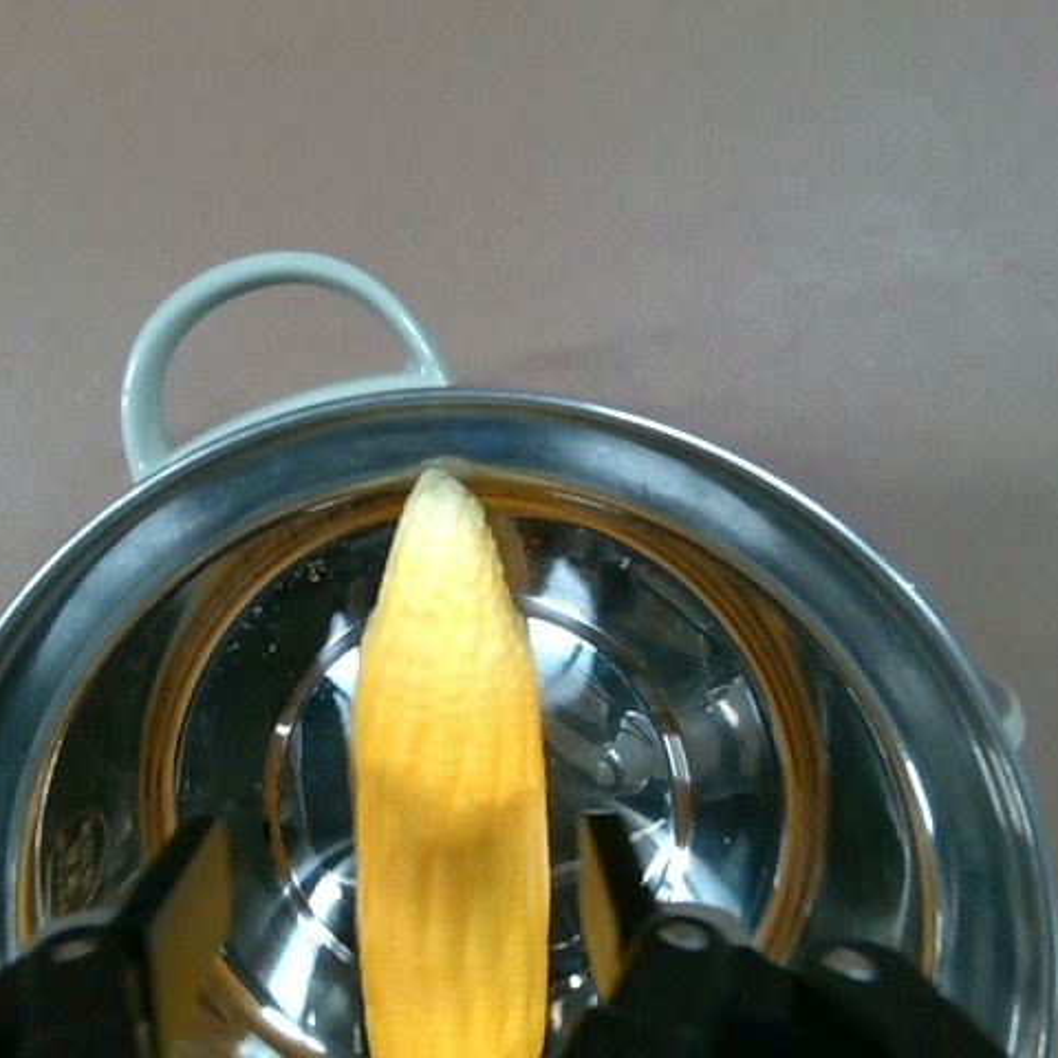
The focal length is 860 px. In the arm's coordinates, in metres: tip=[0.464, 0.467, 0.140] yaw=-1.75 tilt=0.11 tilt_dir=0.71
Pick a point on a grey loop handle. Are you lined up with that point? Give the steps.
Grey loop handle: at (270, 331)
Spot straight below the gripper: (411, 824)
Gap right in the picture ≈ -0.064 m
Gap up in the picture ≈ 0.123 m
Picture right, in the arm's axes = (cos(yaw), sin(yaw)) = (cos(-1.75), sin(-1.75)) = (-0.178, -0.984)
Picture up, in the arm's axes = (-sin(yaw), cos(yaw)) = (0.984, -0.178)
Move = gap right · picture right + gap up · picture up = -0.064 · (-0.178, -0.984) + 0.123 · (0.984, -0.178) = (0.132, 0.041) m
Target = tip + move = (0.464, 0.467) + (0.132, 0.041) = (0.596, 0.508) m
Length of the move = √(0.132² + 0.041²) = 0.138 m
Lined up (within 0.02 m)? 0.138 ≥ 0.02, so no
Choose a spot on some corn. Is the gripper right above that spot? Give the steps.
Corn: at (452, 726)
Spot straight below the gripper: (411, 824)
Gap right in the picture ≈ 0.008 m
Gap up in the picture ≈ 0.021 m
Picture right, in the arm's axes = (cos(yaw), sin(yaw)) = (cos(-1.75), sin(-1.75)) = (-0.178, -0.984)
Picture up, in the arm's axes = (-sin(yaw), cos(yaw)) = (0.984, -0.178)
Move = gap right · picture right + gap up · picture up = 0.008 · (-0.178, -0.984) + 0.021 · (0.984, -0.178) = (0.019, -0.012) m
Target = tip + move = (0.464, 0.467) + (0.019, -0.012) = (0.483, 0.455) m
Length of the move = √(0.019² + (-0.012)²) = 0.022 m
Lined up (within 0.02 m)? 0.022 ≥ 0.02, so no
